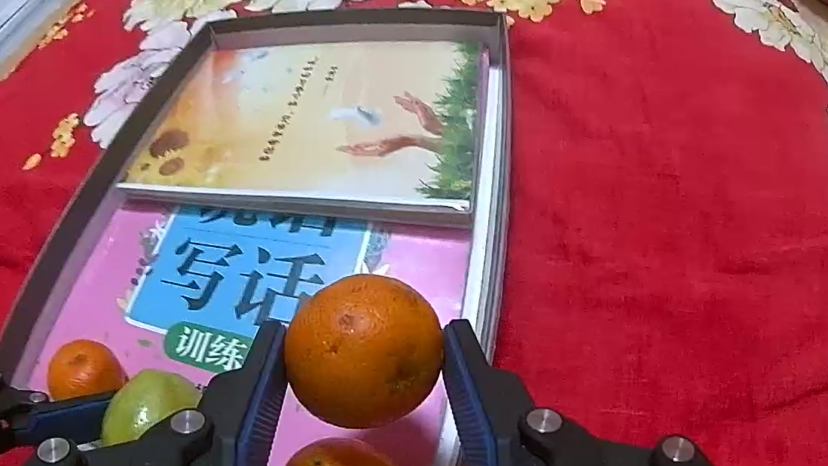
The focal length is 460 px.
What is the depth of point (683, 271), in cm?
16.8
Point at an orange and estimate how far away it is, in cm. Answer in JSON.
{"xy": [362, 344], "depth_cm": 10.2}
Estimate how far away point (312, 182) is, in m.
0.229
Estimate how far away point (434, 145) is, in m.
0.231
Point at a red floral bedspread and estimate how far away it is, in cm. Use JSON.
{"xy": [731, 265], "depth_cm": 16.2}
